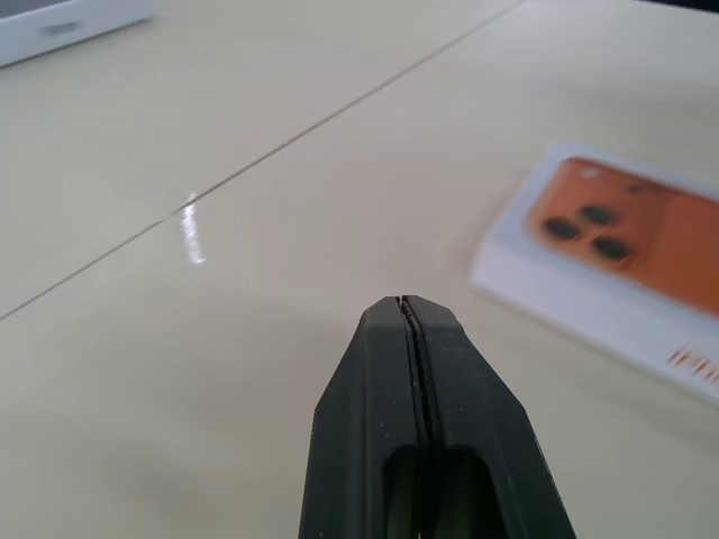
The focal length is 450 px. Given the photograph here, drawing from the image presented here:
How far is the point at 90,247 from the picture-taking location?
0.662 feet

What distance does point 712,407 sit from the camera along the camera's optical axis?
149 millimetres

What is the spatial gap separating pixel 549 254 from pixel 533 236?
10 mm

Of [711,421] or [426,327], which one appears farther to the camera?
[711,421]

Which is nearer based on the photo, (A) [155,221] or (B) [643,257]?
(B) [643,257]

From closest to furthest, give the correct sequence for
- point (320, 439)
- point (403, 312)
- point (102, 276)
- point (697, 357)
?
point (320, 439) → point (403, 312) → point (697, 357) → point (102, 276)

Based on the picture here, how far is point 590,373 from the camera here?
0.516ft

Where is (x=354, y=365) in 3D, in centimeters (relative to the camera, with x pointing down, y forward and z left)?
(1.5, 7.1, 0.1)

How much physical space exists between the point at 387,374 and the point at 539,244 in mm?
124

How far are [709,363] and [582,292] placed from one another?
4.4cm

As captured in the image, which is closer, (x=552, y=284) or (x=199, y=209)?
(x=552, y=284)

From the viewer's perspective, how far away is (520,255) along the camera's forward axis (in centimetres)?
16.6

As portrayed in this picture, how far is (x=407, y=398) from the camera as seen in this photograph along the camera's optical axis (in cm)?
6.3

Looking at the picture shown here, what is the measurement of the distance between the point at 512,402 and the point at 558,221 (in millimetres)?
132

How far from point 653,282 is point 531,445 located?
129mm

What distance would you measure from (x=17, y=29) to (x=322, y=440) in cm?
42.2

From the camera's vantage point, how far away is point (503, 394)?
0.219 feet

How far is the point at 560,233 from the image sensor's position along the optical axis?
0.568 ft

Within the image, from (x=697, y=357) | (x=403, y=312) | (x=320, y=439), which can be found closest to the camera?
(x=320, y=439)

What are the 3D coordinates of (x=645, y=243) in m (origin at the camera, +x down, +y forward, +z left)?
(-0.011, 0.172, -0.113)

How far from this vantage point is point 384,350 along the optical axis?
0.071 metres

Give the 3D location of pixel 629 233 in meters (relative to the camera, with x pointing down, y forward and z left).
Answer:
(-0.015, 0.175, -0.108)

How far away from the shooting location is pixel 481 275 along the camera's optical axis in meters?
0.177
